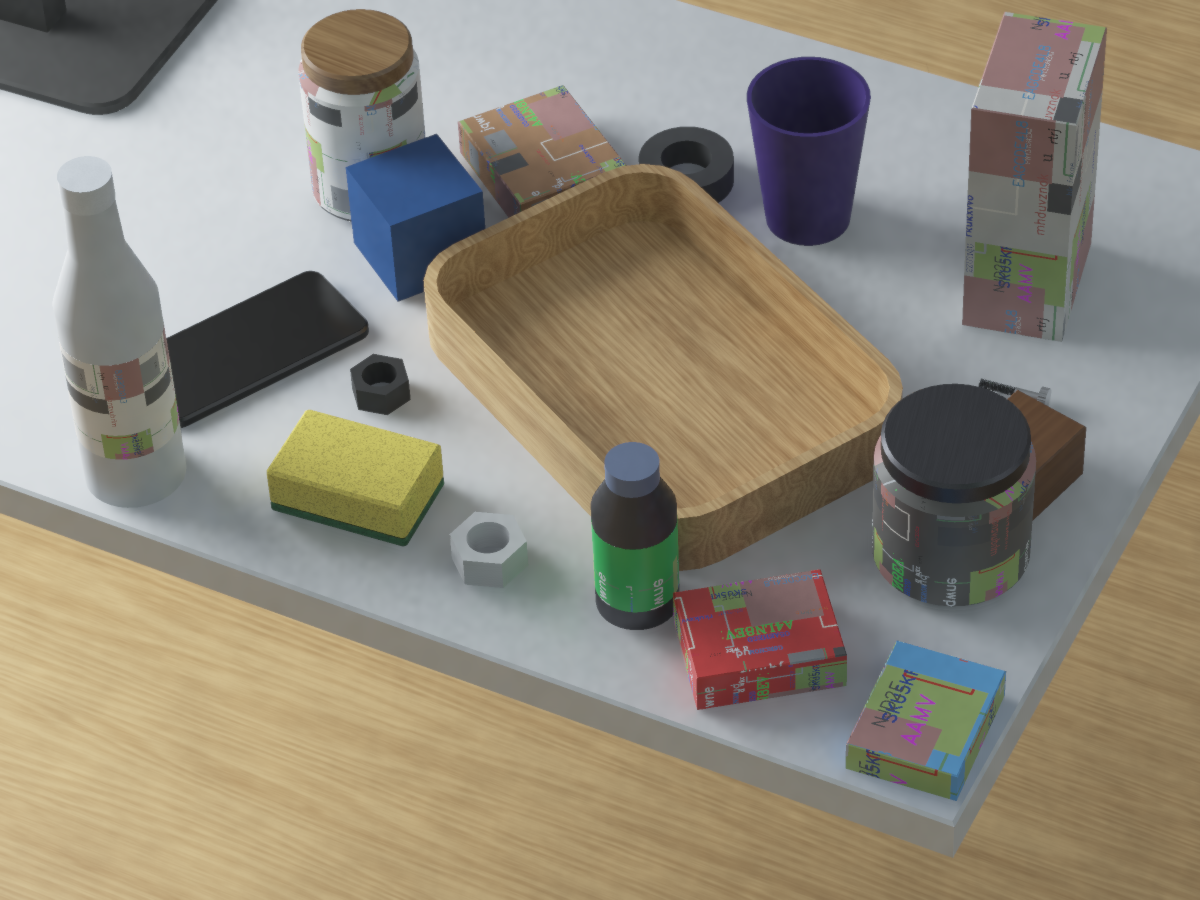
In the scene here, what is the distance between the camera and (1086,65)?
2.232 meters

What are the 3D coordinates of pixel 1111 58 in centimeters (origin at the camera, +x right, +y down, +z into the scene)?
(47.3, -36.2, 357.1)

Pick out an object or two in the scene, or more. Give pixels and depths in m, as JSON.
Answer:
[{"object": "bottle", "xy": [114, 349], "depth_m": 2.158}, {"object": "block", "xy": [411, 210], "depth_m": 2.328}]

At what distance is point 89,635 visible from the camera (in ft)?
10.192

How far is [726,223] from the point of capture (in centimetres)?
233.8

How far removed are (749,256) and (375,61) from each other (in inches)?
10.06

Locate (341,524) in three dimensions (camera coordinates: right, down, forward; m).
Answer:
(-0.149, 0.043, 2.224)

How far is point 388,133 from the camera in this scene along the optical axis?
2.360 metres

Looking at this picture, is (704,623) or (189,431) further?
(189,431)

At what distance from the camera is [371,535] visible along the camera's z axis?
222.0cm

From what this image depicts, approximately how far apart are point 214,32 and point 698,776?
0.755 metres

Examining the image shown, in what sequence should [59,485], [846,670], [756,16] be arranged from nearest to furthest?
[846,670]
[59,485]
[756,16]

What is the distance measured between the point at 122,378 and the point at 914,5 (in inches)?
63.48

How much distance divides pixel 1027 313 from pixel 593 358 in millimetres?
261

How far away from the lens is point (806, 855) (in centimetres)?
292.1

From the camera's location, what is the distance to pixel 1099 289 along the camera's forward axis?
234.9 centimetres

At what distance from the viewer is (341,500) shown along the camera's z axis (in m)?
2.209

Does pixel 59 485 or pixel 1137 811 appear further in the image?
pixel 1137 811
